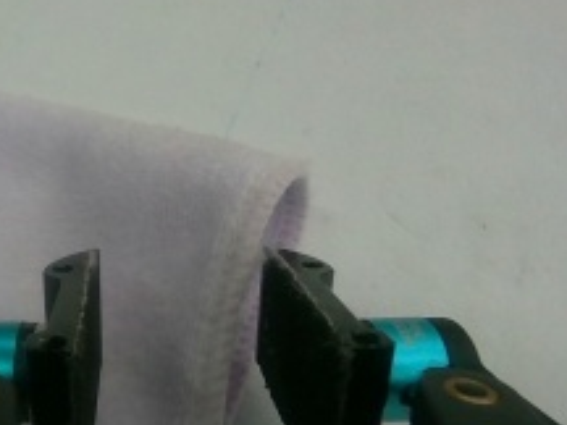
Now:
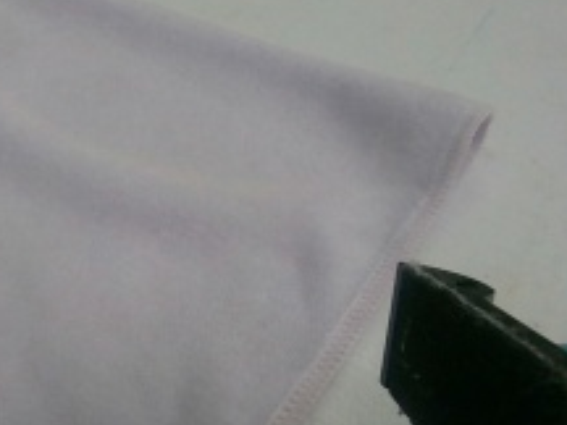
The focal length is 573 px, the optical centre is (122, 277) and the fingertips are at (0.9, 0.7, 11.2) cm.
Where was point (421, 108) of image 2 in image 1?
[209, 150]
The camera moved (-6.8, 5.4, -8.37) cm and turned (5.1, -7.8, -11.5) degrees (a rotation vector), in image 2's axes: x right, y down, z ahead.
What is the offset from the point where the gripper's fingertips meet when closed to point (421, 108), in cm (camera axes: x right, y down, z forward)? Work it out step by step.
Same point in image 1: (209, 150)
Lens distortion: small
Without the rotation = (209, 150) rotated by (-5.1, 7.8, 11.5) degrees = (308, 227)
Parallax in y = 227 - 108 = 119 px
Pixels from centre = 227 - 277 = -50 px
Depth = (focal length × move down - pixels from centre × move ahead) / parallax = (573 × 5.4 - (-50) × (-8.37)) / 119 = (3094.2 - 418.5) / 119 = 2675.7 / 119 = 22.5 cm
Right of the camera = (x - centre x) × depth / focal length = (421 - 122) × 22.5 / 573 = 11.7 cm
Down from the camera = (y - centre y) × depth / focal length = (108 - 277) × 22.5 / 573 = -6.6 cm
From the fingertips = (right, down, depth) - fingertips = (11.7, -6.6, 22.5) - (0.9, 0.7, 11.2) = (10.8, -7.3, 11.3) cm
Between the fingers? no
